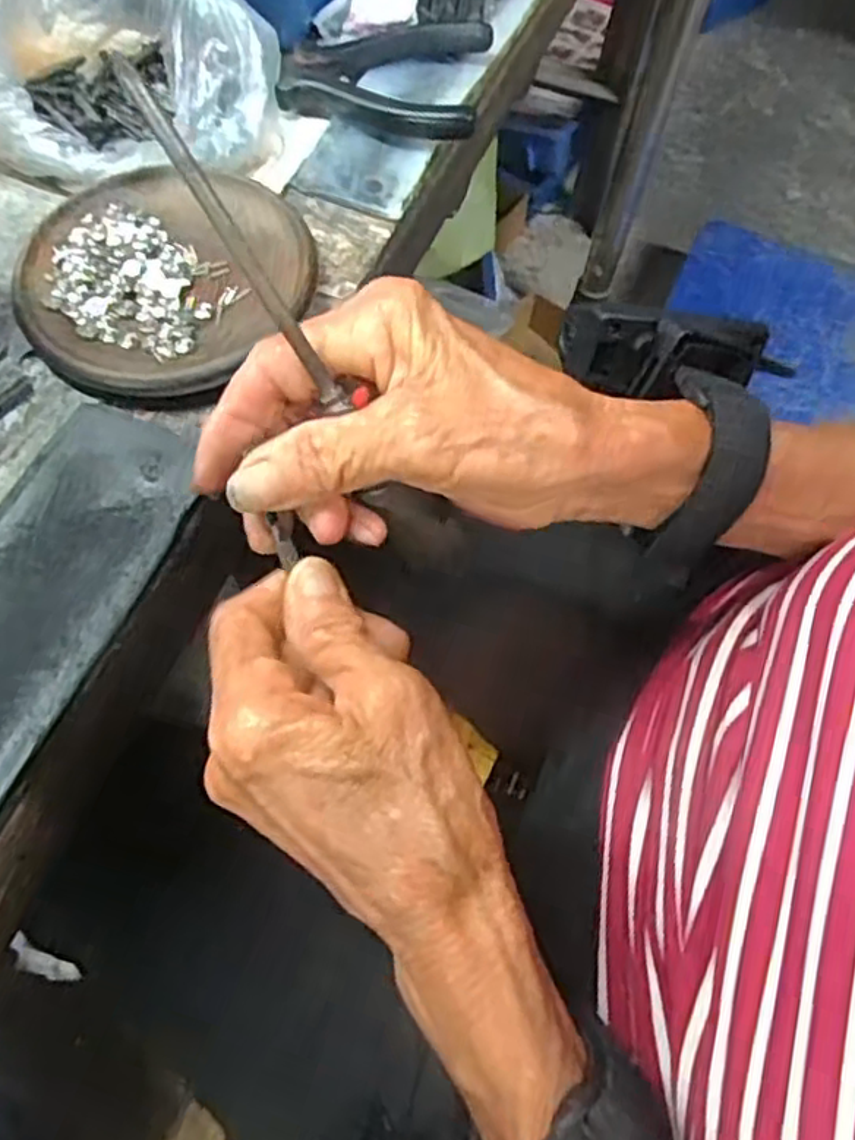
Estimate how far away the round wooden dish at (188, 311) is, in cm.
33.4
